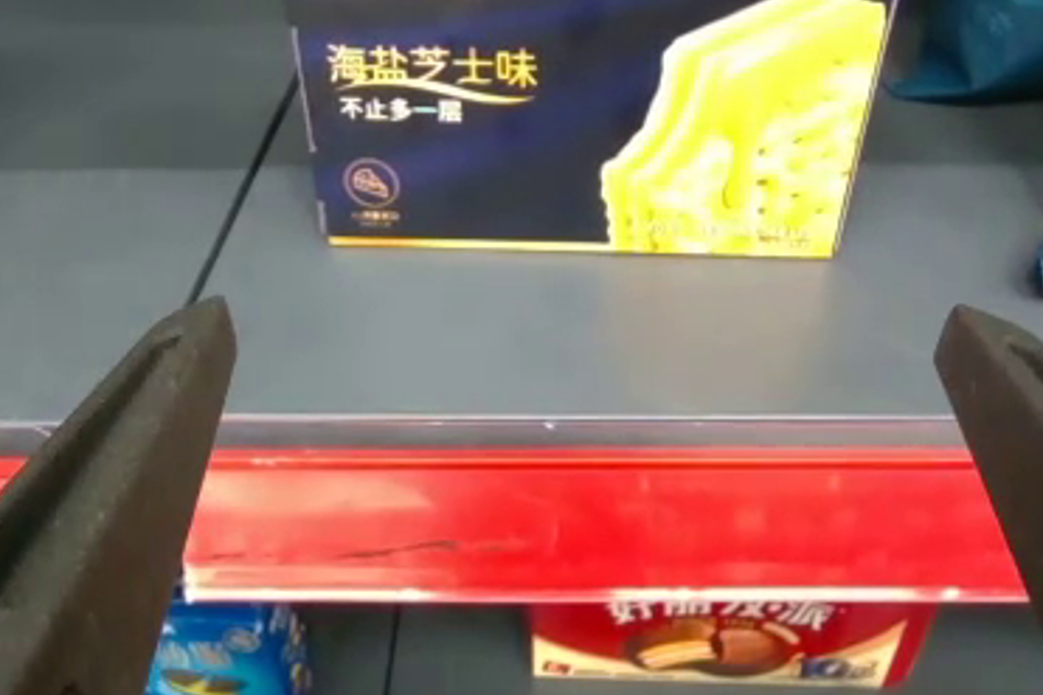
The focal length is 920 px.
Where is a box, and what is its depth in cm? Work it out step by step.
Position in the image: (603, 66)
Endpoints: (292, 47), (882, 64)
Size in the image = √((882 − 292)² + (64 − 47)²) = 590 px
Real size ≈ 18.3 cm
Depth = focal length × real size / size in the image = 920 × 18.3 / 590 = 28.5 cm
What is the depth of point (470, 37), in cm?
27.6
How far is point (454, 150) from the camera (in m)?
0.300
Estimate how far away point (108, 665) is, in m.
0.084
